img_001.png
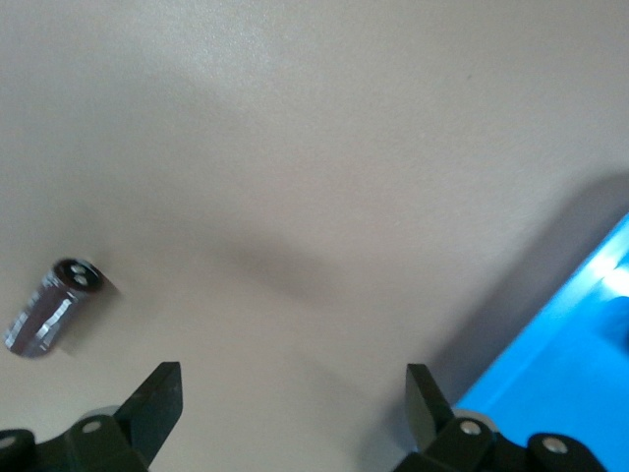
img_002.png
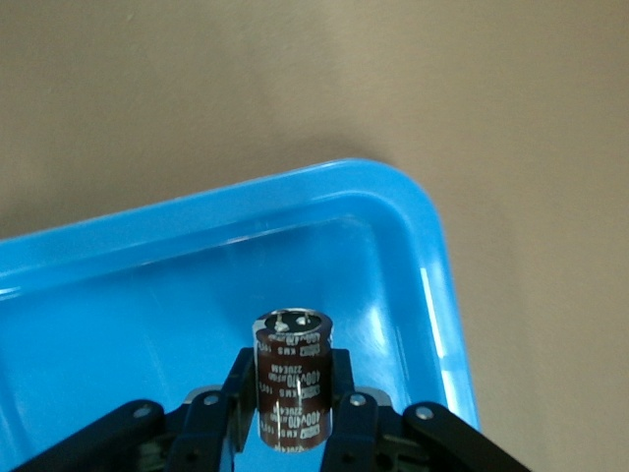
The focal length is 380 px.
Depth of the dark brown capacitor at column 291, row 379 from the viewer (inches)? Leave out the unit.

5.3

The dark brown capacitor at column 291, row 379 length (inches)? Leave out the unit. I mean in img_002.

2.0

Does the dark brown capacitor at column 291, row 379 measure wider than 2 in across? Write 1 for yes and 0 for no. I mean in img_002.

0

